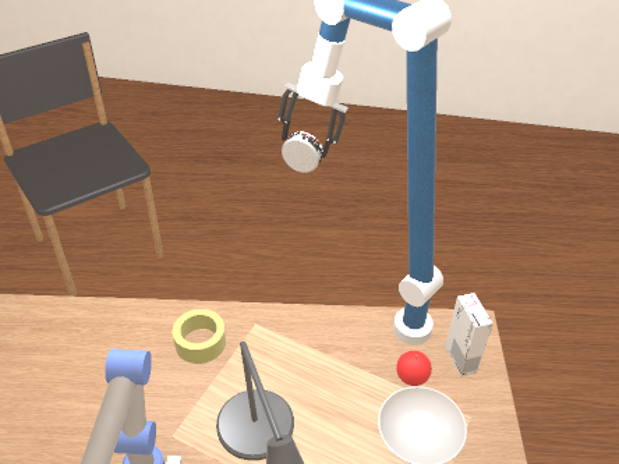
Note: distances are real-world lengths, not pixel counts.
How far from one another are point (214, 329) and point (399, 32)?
75.7 centimetres

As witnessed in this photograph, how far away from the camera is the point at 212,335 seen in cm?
147.1

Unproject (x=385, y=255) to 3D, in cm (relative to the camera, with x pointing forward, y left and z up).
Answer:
(288.6, -32.7, -10.2)

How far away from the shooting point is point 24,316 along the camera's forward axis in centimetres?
149.9

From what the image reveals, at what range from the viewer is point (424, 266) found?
132.2 cm

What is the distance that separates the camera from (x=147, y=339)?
146.0cm

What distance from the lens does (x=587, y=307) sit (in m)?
2.692

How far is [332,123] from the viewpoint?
1.338 meters

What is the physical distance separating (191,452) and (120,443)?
0.580ft

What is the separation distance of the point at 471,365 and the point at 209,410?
540 mm

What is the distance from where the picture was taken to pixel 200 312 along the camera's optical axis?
4.770 feet

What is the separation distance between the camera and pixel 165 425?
51.56 inches

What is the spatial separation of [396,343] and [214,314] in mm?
401

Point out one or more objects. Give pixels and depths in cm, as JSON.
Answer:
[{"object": "box", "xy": [467, 335], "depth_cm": 132.8}, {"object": "can", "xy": [301, 152], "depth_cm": 140.3}]

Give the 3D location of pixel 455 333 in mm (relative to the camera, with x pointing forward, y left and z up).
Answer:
(1388, -302, -211)
